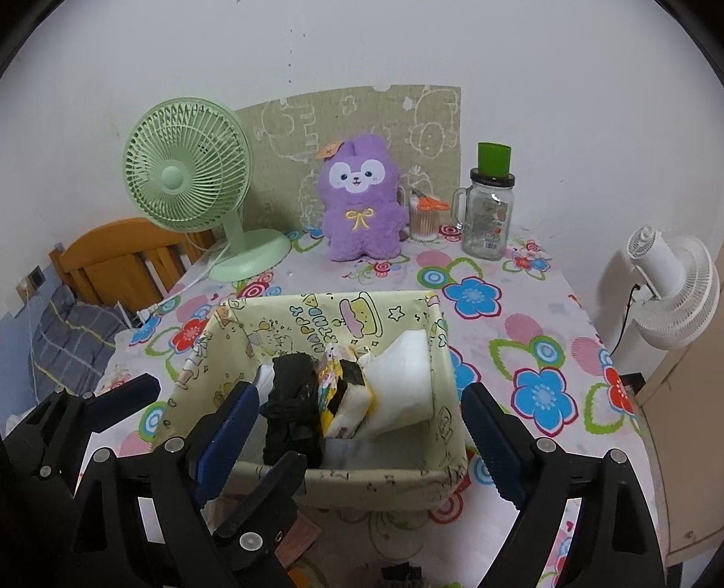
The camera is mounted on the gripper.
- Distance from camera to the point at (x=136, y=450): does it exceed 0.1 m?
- Yes.
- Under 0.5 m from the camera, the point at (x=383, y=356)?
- Yes.
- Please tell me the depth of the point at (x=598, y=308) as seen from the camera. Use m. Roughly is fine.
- It's 0.63 m away.
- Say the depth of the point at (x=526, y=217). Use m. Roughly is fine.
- Roughly 0.52 m.
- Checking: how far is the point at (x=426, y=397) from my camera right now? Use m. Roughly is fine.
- Approximately 0.17 m.
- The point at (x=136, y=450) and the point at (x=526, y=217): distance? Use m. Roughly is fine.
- I'd say 0.76 m.
